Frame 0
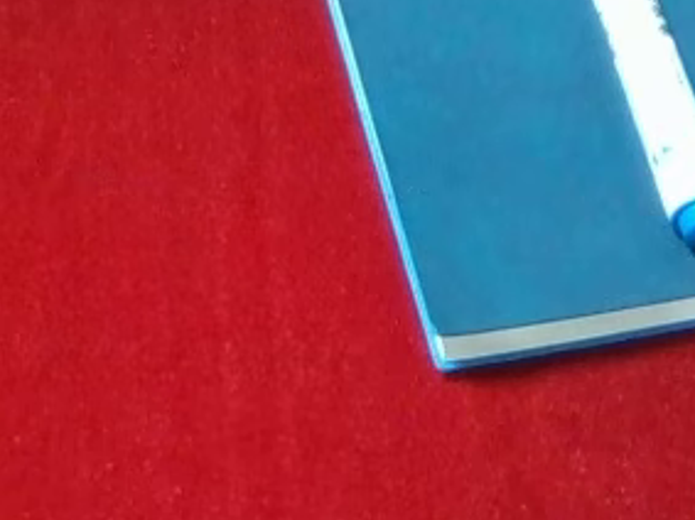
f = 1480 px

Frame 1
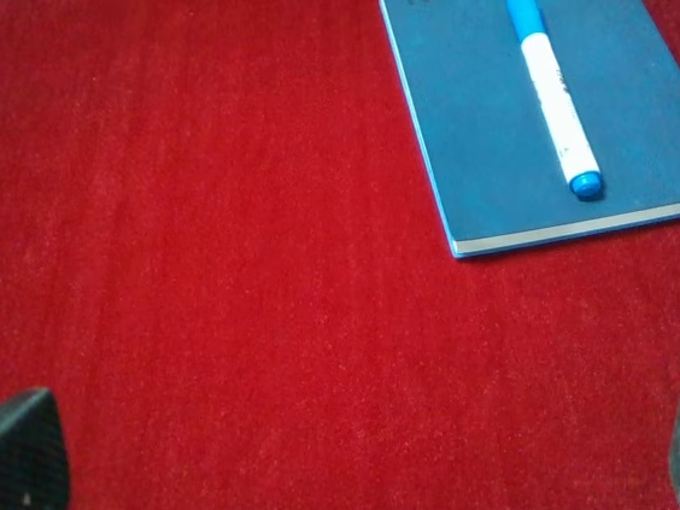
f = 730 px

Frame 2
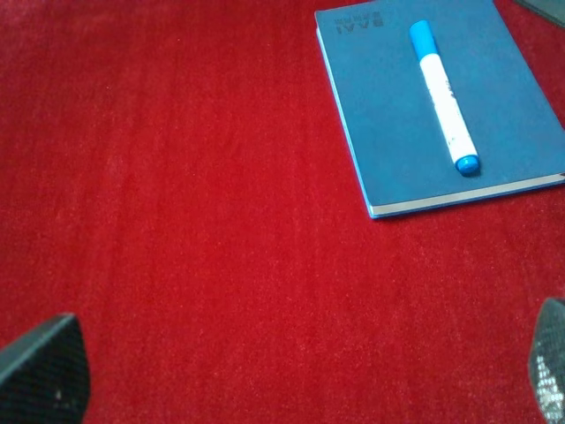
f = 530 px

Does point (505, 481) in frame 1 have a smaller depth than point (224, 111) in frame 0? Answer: yes
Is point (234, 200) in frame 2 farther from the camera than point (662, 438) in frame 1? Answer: yes
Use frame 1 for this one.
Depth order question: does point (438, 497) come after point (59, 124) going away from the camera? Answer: no
